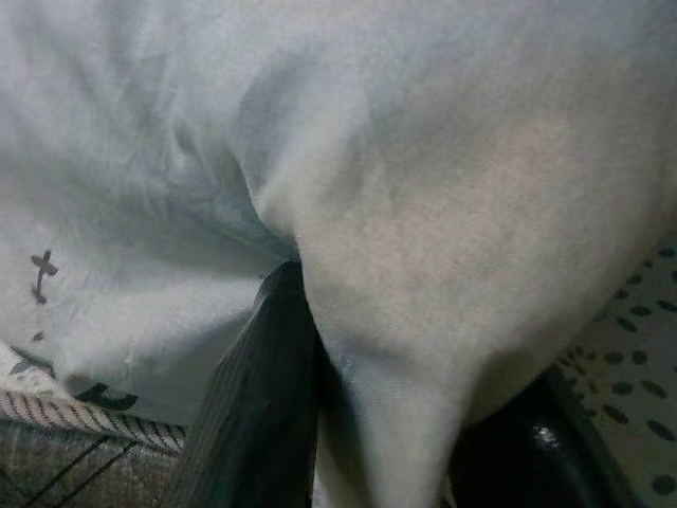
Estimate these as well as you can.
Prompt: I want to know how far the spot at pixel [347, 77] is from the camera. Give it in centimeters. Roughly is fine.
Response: 6 cm

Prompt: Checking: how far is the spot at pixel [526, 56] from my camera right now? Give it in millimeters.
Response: 53 mm

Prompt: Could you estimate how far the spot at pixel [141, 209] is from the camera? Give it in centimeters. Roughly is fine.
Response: 10 cm

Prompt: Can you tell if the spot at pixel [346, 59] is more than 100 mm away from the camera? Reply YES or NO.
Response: NO

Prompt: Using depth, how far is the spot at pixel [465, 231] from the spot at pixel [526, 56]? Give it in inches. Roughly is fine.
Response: 1 in

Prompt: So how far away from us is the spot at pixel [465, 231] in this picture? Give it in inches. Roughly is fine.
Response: 2 in

